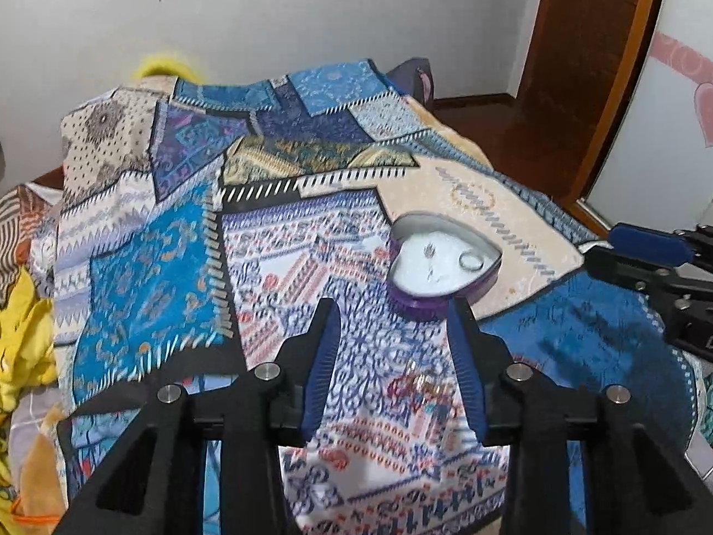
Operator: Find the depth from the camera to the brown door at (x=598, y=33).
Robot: 54.4 inches
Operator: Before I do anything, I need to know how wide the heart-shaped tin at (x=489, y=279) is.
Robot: 3.5 inches
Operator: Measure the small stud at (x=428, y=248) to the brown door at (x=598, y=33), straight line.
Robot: 72.8 inches
